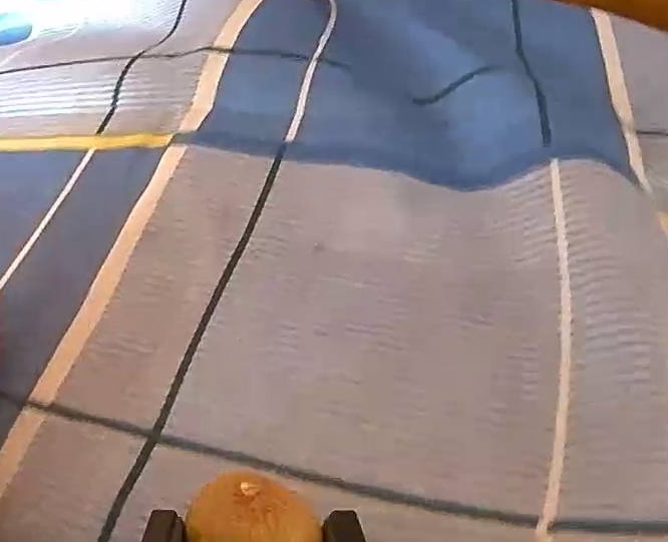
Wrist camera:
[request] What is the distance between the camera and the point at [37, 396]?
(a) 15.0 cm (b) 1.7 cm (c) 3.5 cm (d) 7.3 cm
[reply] a
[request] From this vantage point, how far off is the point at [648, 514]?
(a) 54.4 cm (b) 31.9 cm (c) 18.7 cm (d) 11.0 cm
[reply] d
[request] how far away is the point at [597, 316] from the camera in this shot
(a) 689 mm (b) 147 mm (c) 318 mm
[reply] b
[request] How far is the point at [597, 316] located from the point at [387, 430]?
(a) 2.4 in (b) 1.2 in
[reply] a
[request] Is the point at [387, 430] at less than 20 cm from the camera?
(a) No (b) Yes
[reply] b
